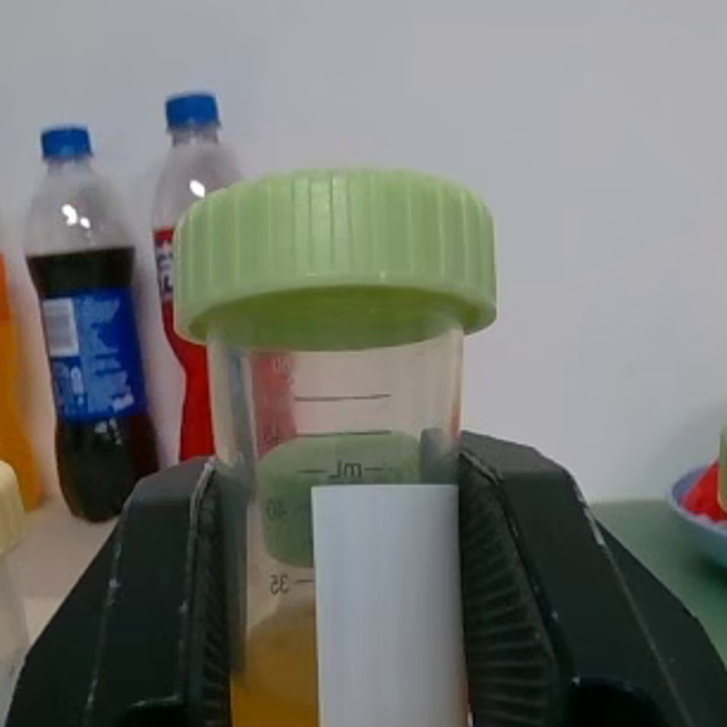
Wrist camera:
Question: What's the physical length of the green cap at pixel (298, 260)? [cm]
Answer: Looks like 3.0 centimeters.

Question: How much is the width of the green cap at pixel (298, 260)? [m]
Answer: Around 0.016 meters across.

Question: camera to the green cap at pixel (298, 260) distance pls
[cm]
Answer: Approximately 8.2 centimeters.

